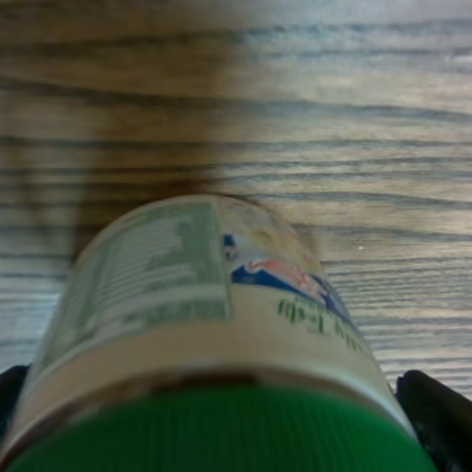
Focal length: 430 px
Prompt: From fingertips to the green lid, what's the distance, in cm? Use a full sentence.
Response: The distance separating the green lid from the fingertips is 4 cm.

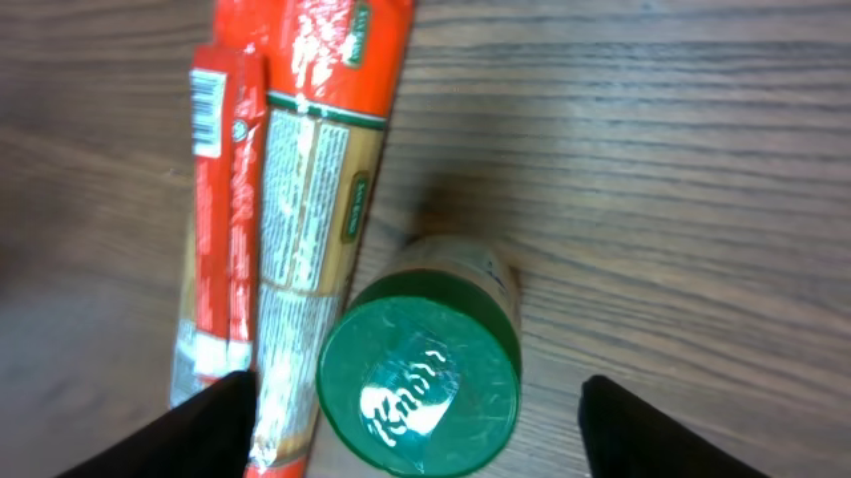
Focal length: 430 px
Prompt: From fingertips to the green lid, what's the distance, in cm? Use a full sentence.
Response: The distance separating the green lid from the fingertips is 4 cm.

